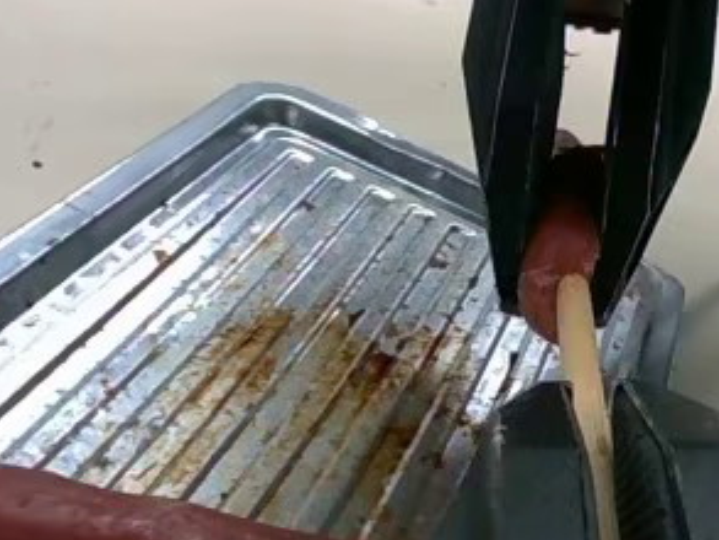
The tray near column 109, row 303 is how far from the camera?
The tray near column 109, row 303 sits about 21.5 centimeters away.
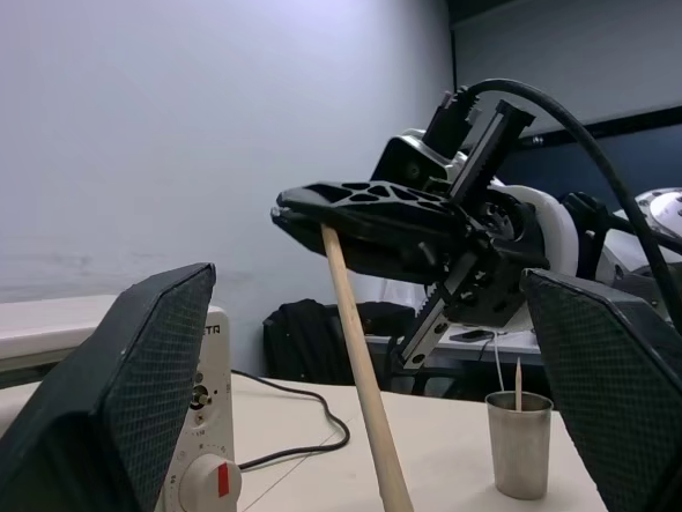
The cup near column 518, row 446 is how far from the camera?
The cup near column 518, row 446 sits about 41.4 centimeters away.
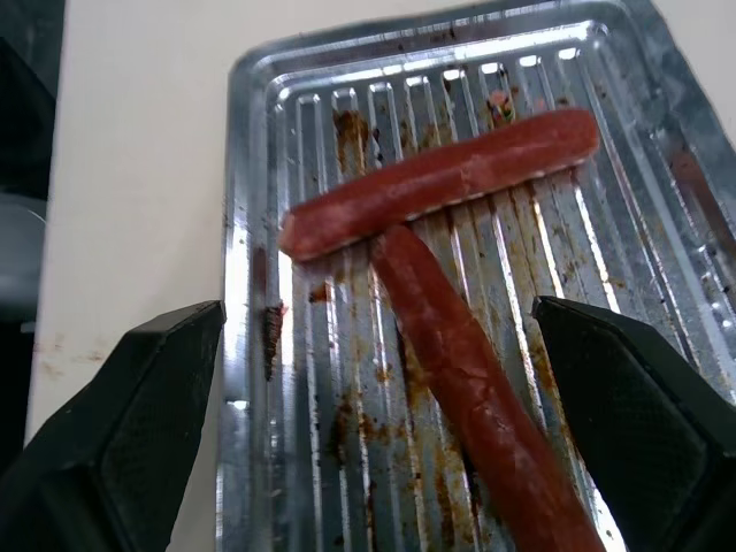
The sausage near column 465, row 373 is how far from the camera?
The sausage near column 465, row 373 sits about 11.4 centimeters away.
